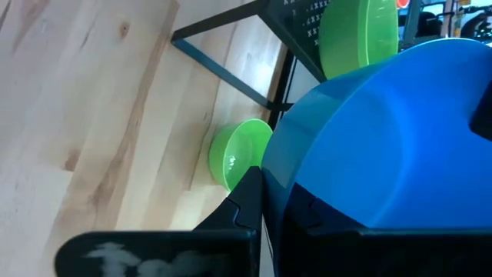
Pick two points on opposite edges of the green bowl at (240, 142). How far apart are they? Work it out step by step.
Physical span ~ 11.4 cm
Edges: (211, 173), (267, 124)
Span in the image = sqrt((267 - 211)**2 + (173 - 124)**2) = 74 px
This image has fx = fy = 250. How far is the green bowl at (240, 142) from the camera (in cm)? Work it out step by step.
Distance from the camera = focal length * physical span / span in the image = 250 * 11.4 / 74 = 38.5 cm
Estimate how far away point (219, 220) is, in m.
0.062
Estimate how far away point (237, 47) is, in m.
0.391
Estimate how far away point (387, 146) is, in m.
0.136
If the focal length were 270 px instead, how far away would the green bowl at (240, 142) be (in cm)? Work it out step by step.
Distance from the camera = focal length * physical span / span in the image = 270 * 11.4 / 74 = 41.6 cm
